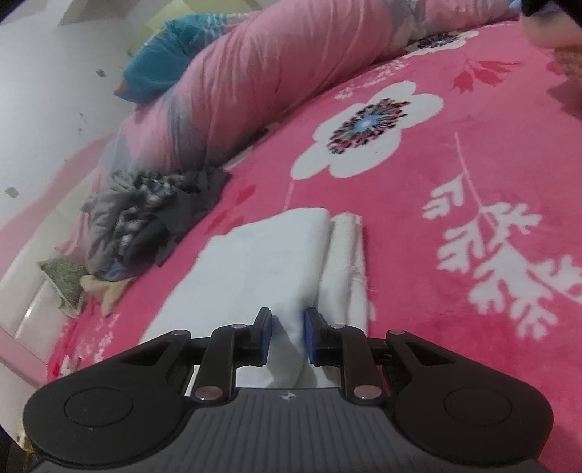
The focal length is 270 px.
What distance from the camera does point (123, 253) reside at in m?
0.534

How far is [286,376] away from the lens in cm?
12.2

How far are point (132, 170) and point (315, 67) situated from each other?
54.1 centimetres

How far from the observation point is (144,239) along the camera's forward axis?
0.535m

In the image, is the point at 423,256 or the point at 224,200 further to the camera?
the point at 224,200

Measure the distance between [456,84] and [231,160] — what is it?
0.557 metres

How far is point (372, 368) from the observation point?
0.220ft

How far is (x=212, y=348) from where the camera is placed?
0.080m

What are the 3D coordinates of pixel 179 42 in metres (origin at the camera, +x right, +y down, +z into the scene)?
(-0.340, -0.640, 0.601)

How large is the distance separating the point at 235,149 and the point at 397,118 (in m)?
0.479

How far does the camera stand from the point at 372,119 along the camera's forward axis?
34.7 cm

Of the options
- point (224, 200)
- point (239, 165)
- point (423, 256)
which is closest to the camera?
point (423, 256)

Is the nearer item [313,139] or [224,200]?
[313,139]

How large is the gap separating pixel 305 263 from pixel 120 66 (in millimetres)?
2457

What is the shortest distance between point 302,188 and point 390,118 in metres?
0.158

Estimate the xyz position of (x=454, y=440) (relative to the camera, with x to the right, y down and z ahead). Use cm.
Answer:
(3.3, 3.8, 3.6)

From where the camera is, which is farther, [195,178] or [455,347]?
[195,178]

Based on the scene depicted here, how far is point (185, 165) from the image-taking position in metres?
0.656

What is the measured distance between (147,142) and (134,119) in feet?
0.377

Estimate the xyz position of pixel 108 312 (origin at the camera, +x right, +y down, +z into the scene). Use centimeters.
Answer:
(-43.8, 15.1, 54.0)

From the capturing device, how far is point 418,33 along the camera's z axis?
17.71 inches

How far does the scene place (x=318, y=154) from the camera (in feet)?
1.238

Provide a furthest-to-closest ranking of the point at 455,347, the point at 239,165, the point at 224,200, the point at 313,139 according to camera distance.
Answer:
the point at 239,165
the point at 224,200
the point at 313,139
the point at 455,347
